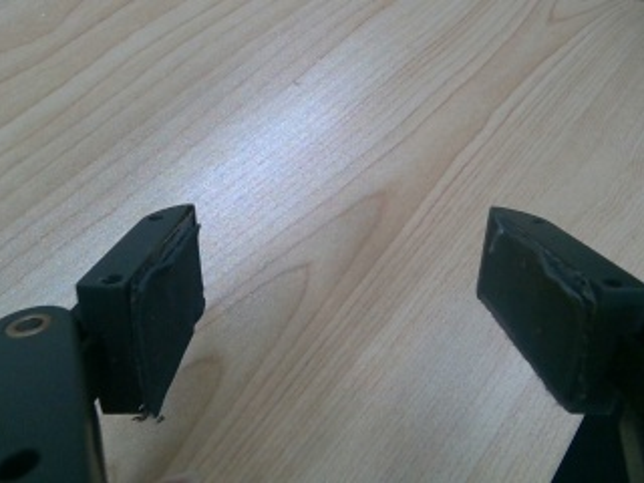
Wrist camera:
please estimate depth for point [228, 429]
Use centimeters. 11.8 centimeters
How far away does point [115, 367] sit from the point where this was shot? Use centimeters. 7.1 centimeters
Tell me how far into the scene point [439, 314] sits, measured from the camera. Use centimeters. 14.5 centimeters
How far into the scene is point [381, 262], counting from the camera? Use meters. 0.147 meters
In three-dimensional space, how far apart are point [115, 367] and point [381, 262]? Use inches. 3.7 inches
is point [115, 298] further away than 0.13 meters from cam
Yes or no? no
